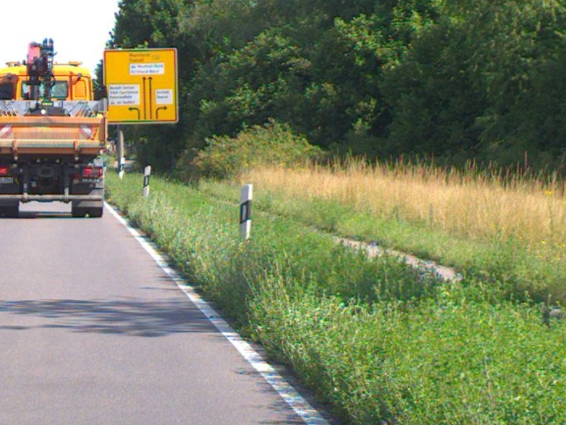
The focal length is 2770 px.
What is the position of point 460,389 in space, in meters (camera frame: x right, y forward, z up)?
(0.82, 12.82, -0.81)

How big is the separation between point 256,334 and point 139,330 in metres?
1.10

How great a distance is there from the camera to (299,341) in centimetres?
2000

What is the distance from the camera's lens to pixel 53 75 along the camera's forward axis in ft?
204

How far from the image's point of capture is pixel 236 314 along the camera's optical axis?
24962 millimetres

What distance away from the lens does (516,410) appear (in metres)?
11.2

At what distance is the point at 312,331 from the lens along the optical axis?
60.2 feet

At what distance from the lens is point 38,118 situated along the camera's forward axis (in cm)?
5659

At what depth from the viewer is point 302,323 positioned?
816 inches

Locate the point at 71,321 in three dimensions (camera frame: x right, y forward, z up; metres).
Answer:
(-1.83, 23.91, -0.94)

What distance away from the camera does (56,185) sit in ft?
189

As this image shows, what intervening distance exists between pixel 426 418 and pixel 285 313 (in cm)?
918

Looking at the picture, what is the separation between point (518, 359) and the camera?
13.1 metres

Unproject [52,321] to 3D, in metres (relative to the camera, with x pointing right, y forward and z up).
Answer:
(-1.99, 23.87, -0.94)

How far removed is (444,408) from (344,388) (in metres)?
3.75
